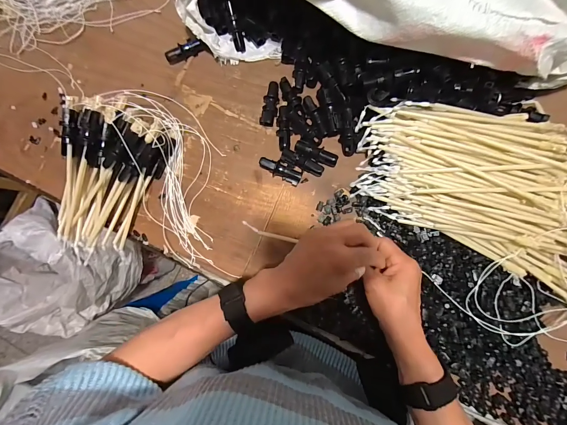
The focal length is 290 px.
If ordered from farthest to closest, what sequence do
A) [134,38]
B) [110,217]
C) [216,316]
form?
[134,38] → [110,217] → [216,316]

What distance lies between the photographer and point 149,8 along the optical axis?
49.0 cm

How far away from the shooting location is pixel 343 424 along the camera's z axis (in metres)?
0.230

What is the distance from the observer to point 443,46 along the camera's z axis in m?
0.325

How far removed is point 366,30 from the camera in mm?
337

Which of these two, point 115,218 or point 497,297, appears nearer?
point 497,297

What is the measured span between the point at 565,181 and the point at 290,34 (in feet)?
1.374

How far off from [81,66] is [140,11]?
13.8 centimetres

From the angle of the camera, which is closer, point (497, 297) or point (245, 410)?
point (245, 410)

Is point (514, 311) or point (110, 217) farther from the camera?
point (110, 217)

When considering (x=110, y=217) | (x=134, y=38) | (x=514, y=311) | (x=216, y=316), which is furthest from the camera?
(x=134, y=38)

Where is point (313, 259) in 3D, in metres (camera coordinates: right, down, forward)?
(0.030, 0.047, 0.286)

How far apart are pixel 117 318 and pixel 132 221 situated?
0.391 meters

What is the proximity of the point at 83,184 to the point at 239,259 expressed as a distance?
0.253 meters

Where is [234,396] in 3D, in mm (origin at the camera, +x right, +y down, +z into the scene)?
(-37, 140, 219)

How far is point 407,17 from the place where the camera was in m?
0.300

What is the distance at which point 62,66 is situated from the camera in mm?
489

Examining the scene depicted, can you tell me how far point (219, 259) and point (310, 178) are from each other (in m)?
0.184

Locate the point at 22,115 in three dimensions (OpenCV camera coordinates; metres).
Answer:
(-0.438, -0.162, 0.484)

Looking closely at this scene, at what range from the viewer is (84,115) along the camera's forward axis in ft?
1.254

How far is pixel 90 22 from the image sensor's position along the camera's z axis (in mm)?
496

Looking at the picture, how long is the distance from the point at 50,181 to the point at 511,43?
663 mm

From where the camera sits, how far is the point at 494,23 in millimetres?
293
